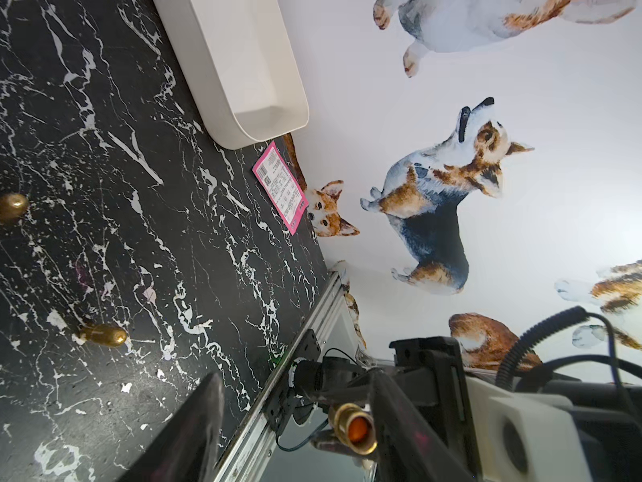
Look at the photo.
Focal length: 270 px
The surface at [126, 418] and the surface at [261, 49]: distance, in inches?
24.7 inches
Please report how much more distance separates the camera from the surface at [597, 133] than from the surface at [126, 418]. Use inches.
7.0 inches
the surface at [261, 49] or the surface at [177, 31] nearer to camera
the surface at [177, 31]
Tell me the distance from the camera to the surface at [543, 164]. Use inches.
20.1 inches
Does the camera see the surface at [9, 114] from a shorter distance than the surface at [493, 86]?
yes
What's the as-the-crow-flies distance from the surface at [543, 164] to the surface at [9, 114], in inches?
29.3 inches
